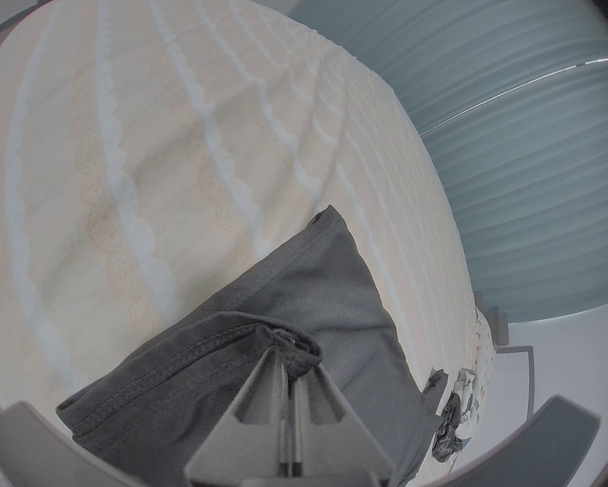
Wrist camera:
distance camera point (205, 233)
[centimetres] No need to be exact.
12

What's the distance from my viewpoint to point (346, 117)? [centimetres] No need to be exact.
30

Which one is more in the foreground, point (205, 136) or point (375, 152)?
point (205, 136)

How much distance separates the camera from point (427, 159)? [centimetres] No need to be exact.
83

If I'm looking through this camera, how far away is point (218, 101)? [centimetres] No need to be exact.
14

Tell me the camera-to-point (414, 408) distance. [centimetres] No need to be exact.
23

